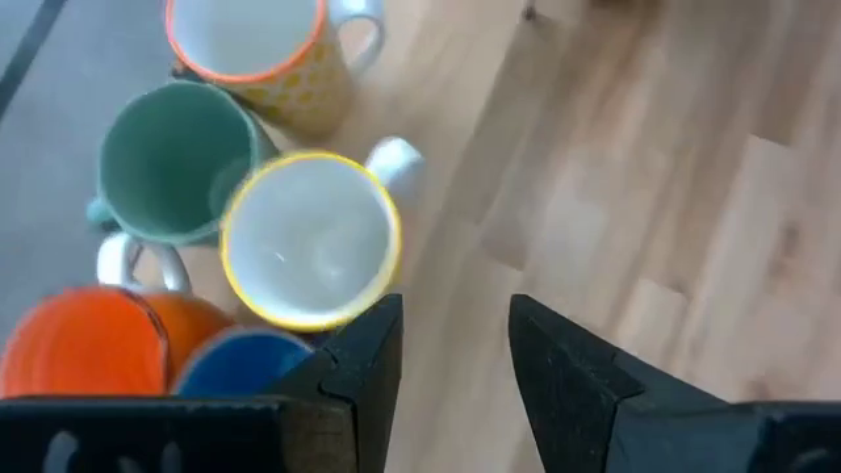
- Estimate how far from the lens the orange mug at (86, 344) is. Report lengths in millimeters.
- 213 mm
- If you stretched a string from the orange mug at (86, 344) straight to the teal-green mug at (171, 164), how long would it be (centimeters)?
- 11.1 cm
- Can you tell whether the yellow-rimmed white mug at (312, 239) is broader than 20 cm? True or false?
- False
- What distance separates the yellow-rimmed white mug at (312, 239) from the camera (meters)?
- 0.222 m
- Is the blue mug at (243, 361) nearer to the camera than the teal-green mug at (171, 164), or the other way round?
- The blue mug
